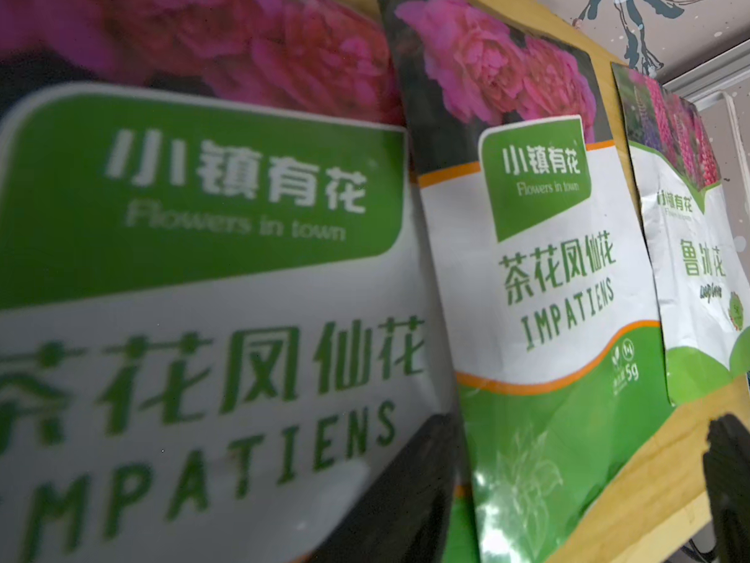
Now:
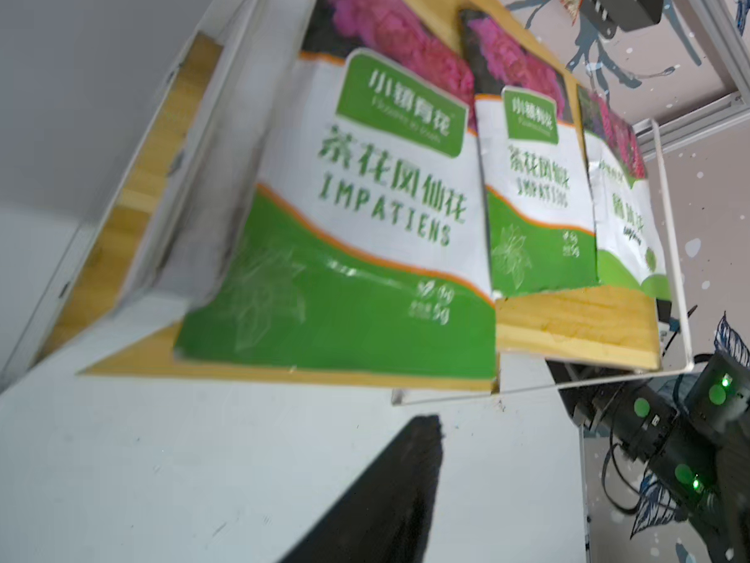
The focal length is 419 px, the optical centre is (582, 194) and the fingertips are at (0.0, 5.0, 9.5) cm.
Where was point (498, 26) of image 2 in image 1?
[462, 0]
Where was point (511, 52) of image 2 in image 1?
[492, 51]
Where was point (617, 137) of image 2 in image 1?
[677, 136]
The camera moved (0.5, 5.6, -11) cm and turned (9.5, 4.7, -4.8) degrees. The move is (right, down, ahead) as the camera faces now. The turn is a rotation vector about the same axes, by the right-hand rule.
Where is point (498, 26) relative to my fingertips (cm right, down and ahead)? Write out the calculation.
In image 1: (462, 0)
Lens distortion: small
Corrected for the turn = (462, 0) rotated by (-9.5, -4.7, 4.8) degrees = (446, 65)
Shift in x = 446 − 498 = -52 px
Pixels from centre = 446 − 582 = -136 px
Depth = (focal length × move right − pixels from centre × move ahead) ÷ shift = (419 × 0.5 − (-136) × (-11)) ÷ (-52) = (209.5 − 1496) ÷ (-52) = -1286.5 ÷ (-52) = 24.7 cm
Right of the camera ≈ -5.0 cm
Down from the camera ≈ -9.3 cm
From the fingertips = (right, down, depth) − fingertips = (-5.0, -9.3, 24.7) − (0.0, 5.0, 9.5) = (-5.0, -14.3, 15.2) cm
Would the fingertips close on that exact spot? no
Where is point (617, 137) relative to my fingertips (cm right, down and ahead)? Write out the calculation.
In image 1: (677, 136)
Lens distortion: small
Corrected for the turn = (677, 136) rotated by (-9.5, -4.7, 4.8) degrees = (642, 213)
Shift in y = 213 − 137 = 76 px
Pixels from centre = 213 − 194 = 19 px
Depth = (focal length × move down − pixels from centre × move ahead) ÷ shift = (419 × 5.6 − 19 × (-11)) ÷ 76 = (2346.4 − (-209)) ÷ 76 = 2555.4 ÷ 76 = 33.6 cm
Right of the camera ≈ 2.8 cm
Down from the camera ≈ -4.2 cm
From the fingertips = (right, down, depth) − fingertips = (2.8, -4.2, 33.6) − (0.0, 5.0, 9.5) = (2.8, -9.2, 24.1) cm
Would the fingertips close on that exact spot? no
